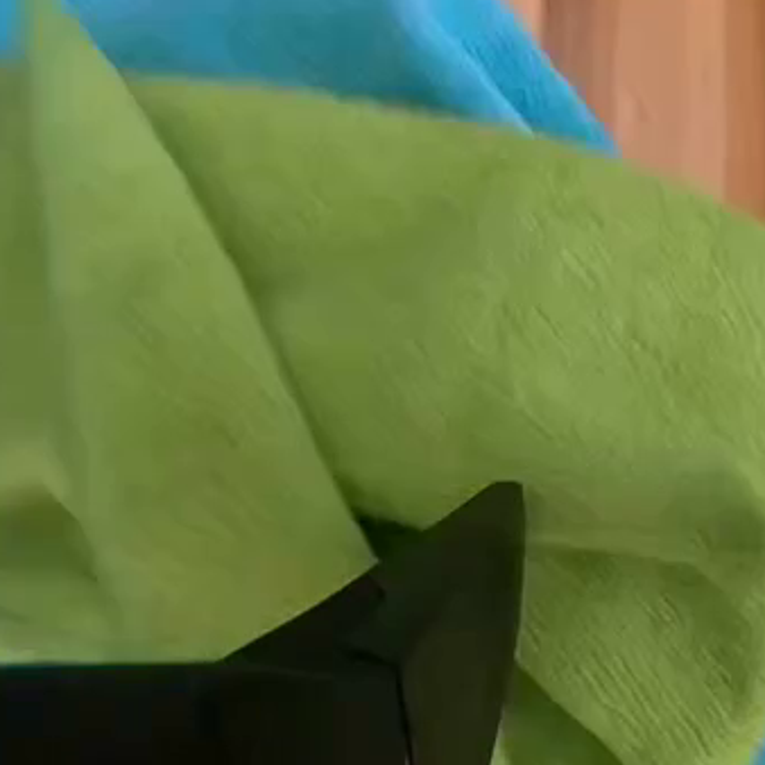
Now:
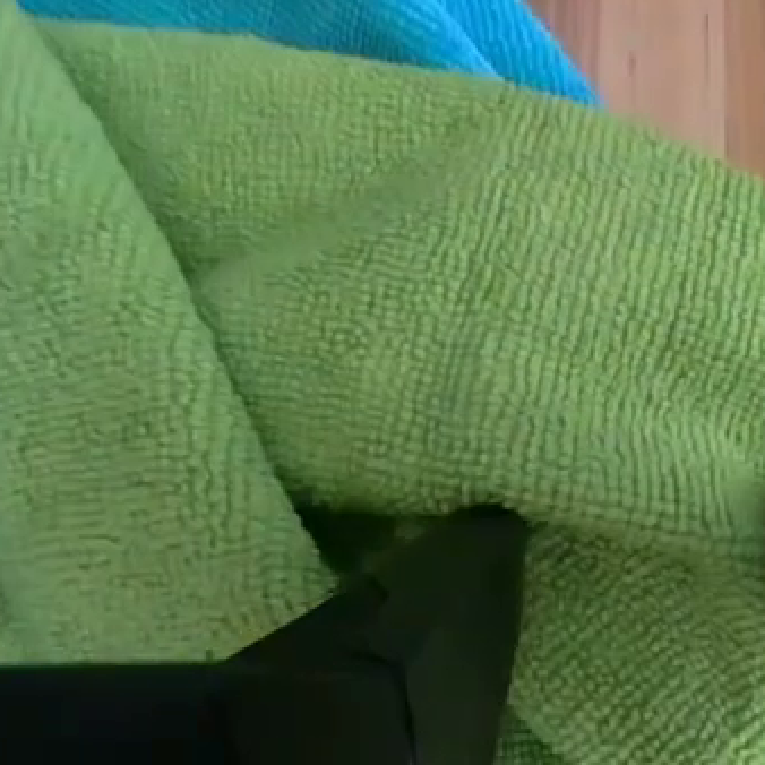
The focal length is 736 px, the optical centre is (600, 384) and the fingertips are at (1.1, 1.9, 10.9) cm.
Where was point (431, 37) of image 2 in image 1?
[463, 86]
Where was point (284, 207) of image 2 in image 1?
[339, 246]
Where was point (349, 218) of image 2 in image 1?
[396, 257]
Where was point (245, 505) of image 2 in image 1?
[308, 506]
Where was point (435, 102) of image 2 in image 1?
[468, 153]
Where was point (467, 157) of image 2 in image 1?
[497, 202]
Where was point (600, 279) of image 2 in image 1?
[612, 311]
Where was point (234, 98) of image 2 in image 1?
[294, 147]
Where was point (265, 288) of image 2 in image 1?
[324, 318]
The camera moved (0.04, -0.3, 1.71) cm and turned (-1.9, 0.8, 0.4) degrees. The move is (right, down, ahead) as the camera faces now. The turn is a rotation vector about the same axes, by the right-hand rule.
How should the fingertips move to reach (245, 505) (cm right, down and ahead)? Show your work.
Same point in image 1: (308, 506)
Lens distortion: small
Without the rotation = (308, 506) rotated by (1.9, -0.8, -0.4) degrees = (298, 484)
Shift in x = 298 − 245 = 53 px
Pixels from centre = 298 − 600 = -302 px
Depth = (focal length × move right − pixels from centre × move ahead) ÷ shift = (736 × 0.04 − (-302) × 1.71) ÷ 53 = (29.44 − (-516.42)) ÷ 53 = 545.86 ÷ 53 = 10.3 cm
Right of the camera = (x − centre x) × depth ÷ focal length = (245 − 600) × 10.3 ÷ 736 = -5.0 cm
Down from the camera = (y − centre y) × depth ÷ focal length = (505 − 384) × 10.3 ÷ 736 = 1.7 cm
From the fingertips = (right, down, depth) − fingertips = (-5.0, 1.7, 10.3) − (1.1, 1.9, 10.9) = (-6.1, -0.2, -0.6) cm
Would closing now pinch that exact spot? no
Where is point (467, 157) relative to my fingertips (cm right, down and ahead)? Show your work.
Same point in image 1: (497, 202)
Lens distortion: small, but the parallax is too slight for a reliable depth
Depth ≈ 10.9 cm
Right of the camera = (x − centre x) × depth ÷ focal length = (467 − 600) × 10.9 ÷ 736 = -2.0 cm
Down from the camera = (y − centre y) × depth ÷ focal length = (157 − 384) × 10.9 ÷ 736 = -3.4 cm
From the fingertips = (right, down, depth) − fingertips = (-2.0, -3.4, 10.9) − (1.1, 1.9, 10.9) = (-3.1, -5.3, 0.0) cm
Would closing now pinch that exact spot? no
